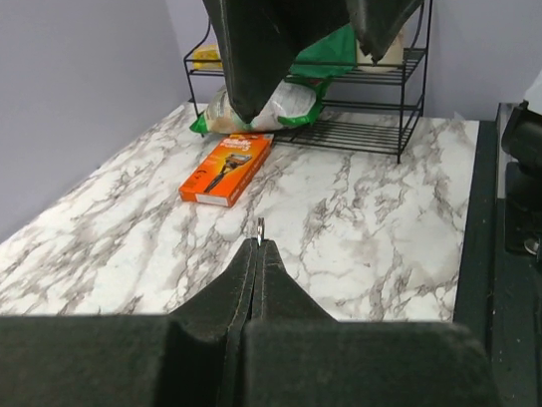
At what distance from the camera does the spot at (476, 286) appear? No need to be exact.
The camera is 46 cm from the spot at (476, 286).
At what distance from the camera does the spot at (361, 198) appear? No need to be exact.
The camera is 61 cm from the spot at (361, 198).
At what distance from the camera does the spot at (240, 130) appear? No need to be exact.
The camera is 79 cm from the spot at (240, 130).
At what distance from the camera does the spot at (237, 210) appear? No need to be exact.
The camera is 64 cm from the spot at (237, 210).
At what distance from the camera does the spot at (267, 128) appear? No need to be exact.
The camera is 77 cm from the spot at (267, 128).
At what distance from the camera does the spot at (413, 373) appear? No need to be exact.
The camera is 3 cm from the spot at (413, 373).
